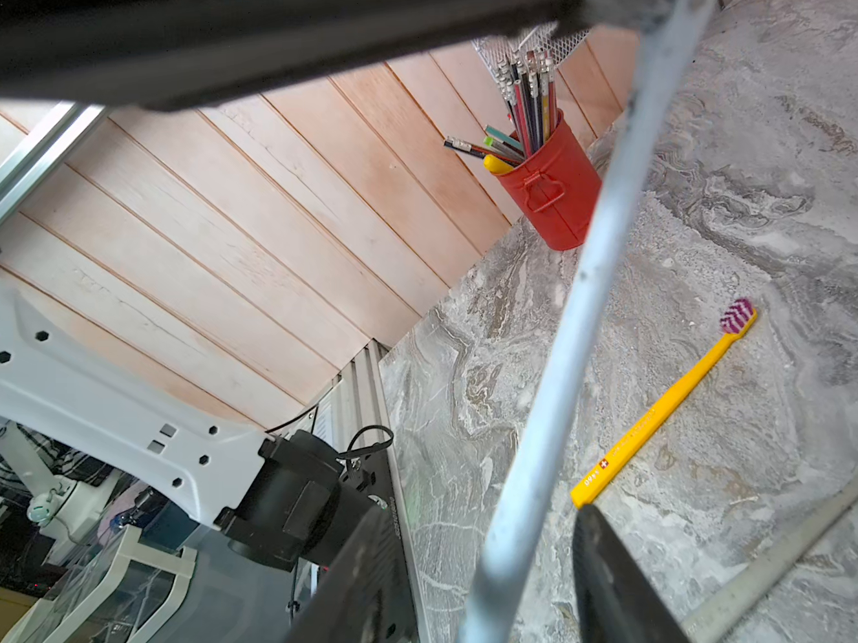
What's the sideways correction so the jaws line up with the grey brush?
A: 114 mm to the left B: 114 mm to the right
B
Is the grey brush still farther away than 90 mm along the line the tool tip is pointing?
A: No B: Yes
A
